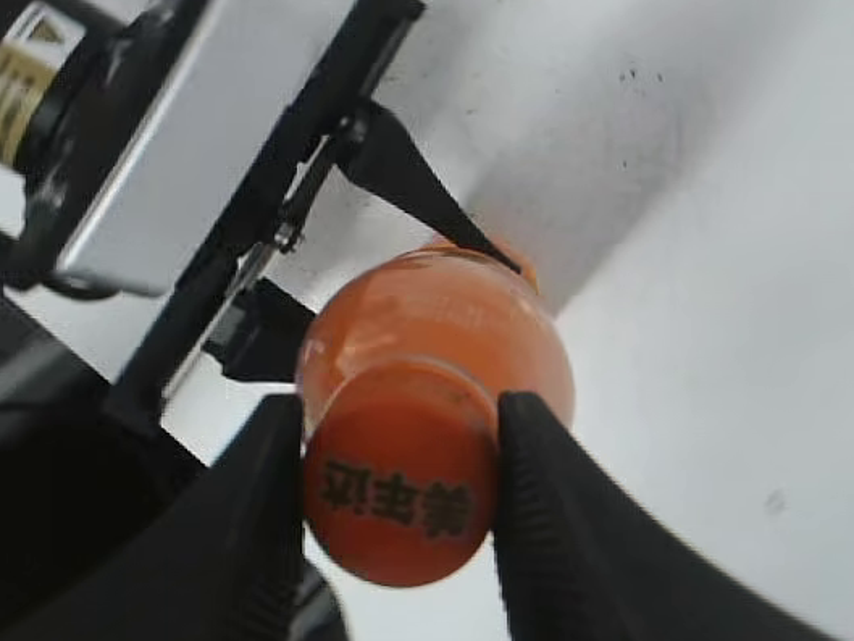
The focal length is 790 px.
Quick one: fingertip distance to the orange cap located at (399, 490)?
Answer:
approx 0.8 centimetres
